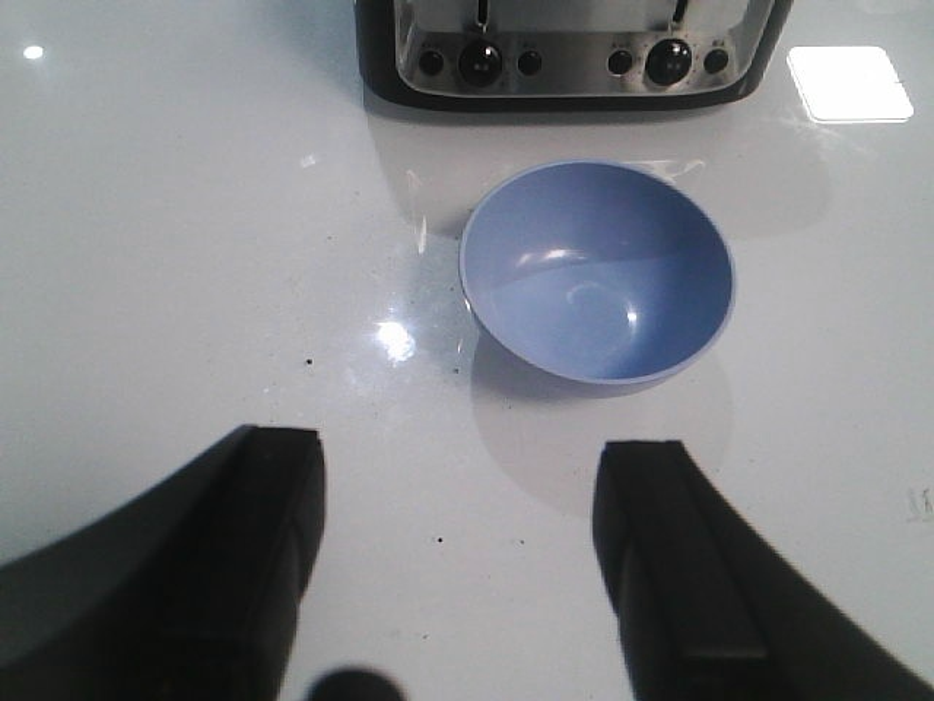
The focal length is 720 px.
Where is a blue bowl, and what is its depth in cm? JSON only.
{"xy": [599, 273], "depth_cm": 40.5}
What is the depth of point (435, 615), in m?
0.32
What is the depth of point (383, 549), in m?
0.33
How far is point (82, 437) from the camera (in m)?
0.36
